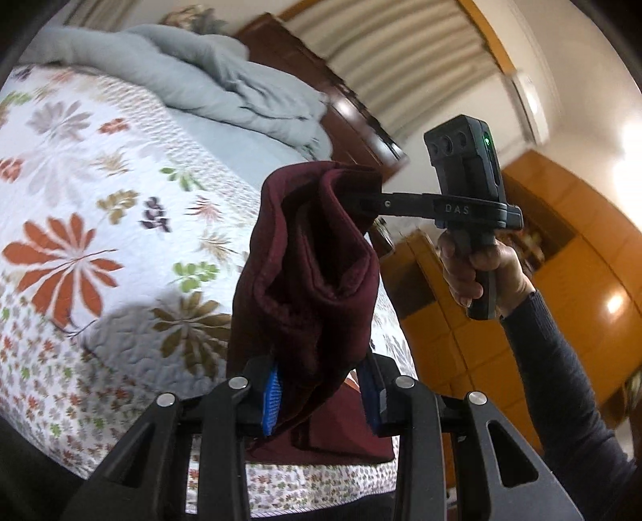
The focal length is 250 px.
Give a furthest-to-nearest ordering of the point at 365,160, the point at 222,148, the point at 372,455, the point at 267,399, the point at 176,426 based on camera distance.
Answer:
the point at 365,160 → the point at 222,148 → the point at 372,455 → the point at 267,399 → the point at 176,426

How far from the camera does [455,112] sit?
156.9cm

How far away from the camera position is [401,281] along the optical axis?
228.3 centimetres

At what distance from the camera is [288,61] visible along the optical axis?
1.299m

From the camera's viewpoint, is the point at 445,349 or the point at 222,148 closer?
the point at 222,148

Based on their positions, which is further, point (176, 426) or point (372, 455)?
point (372, 455)

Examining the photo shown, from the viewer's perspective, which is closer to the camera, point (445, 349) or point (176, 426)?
point (176, 426)

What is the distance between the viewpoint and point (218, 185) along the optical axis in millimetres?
583

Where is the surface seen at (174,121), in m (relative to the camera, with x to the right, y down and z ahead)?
(-0.437, -0.451, 0.533)

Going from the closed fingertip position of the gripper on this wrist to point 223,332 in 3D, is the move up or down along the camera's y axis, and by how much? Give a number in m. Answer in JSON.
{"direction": "down", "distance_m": 0.054}

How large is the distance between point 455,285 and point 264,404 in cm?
22.4

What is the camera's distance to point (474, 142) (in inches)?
6.07

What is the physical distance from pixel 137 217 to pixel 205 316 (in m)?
0.199

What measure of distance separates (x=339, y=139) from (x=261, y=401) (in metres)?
1.972

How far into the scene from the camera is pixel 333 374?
0.329 feet

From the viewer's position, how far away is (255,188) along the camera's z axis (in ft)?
2.389

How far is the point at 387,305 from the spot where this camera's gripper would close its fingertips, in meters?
0.902

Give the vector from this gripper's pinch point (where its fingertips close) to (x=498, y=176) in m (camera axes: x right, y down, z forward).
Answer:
(0.156, -0.119, 0.032)

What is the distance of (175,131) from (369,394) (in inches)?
29.73

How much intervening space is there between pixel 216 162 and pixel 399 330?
0.879 meters

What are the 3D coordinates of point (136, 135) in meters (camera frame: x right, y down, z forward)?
(-0.418, -0.311, 0.374)

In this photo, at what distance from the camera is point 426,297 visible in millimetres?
2022

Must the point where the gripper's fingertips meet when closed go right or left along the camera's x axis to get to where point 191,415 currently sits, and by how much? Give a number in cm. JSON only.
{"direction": "left", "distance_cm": 4.1}

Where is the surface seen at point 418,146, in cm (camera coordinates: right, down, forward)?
(85.4, -111.4, 184.3)

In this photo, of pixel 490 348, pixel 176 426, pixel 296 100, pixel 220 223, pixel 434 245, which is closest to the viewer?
pixel 176 426

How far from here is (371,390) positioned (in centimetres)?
8.3

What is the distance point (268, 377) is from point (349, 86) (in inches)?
79.13
